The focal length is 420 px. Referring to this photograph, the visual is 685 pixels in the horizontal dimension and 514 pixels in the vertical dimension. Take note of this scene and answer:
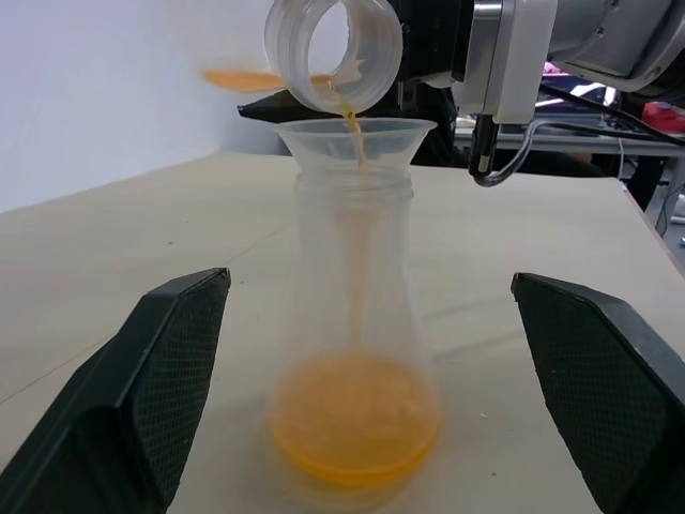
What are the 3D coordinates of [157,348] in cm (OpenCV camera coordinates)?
(-2.8, 1.4, 6.4)

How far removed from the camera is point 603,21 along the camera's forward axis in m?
0.229

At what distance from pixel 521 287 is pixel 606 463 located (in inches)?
1.63

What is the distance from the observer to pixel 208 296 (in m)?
0.087

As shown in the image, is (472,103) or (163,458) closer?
(163,458)

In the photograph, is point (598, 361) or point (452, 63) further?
point (452, 63)

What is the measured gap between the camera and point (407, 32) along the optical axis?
16.9 cm

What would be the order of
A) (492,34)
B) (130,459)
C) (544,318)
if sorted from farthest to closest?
(492,34) > (544,318) > (130,459)

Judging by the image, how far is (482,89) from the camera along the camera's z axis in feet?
0.538

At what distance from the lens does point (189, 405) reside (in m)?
0.075

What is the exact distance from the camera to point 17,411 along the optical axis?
26.0cm

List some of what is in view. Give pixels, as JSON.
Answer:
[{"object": "thin orange stream", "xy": [349, 112]}, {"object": "clear funnel", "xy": [355, 138]}]

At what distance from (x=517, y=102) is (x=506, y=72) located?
12 millimetres

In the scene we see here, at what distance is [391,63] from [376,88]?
0.035 ft

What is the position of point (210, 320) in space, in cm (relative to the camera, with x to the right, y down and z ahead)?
(-2.7, 1.3, 8.7)

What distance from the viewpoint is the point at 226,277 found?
0.102 metres

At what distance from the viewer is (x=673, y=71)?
0.811 feet
